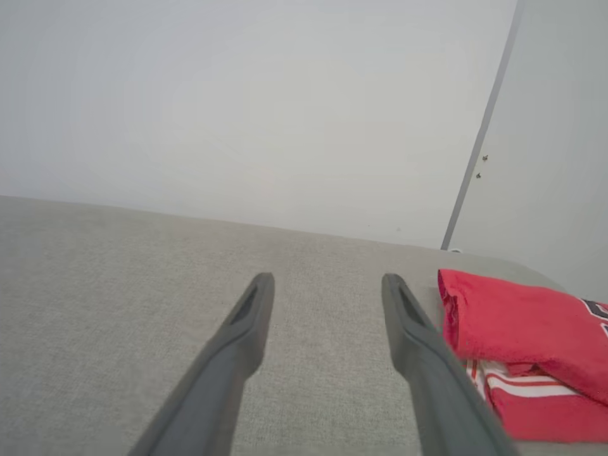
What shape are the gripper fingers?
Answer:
They are long and narrow, with rounded tips.
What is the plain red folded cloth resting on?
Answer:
It is resting on another red cloth with white stripes.
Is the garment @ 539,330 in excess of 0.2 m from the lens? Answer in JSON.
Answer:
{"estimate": true}
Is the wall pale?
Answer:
Yes, the wall is a pale whitish color.
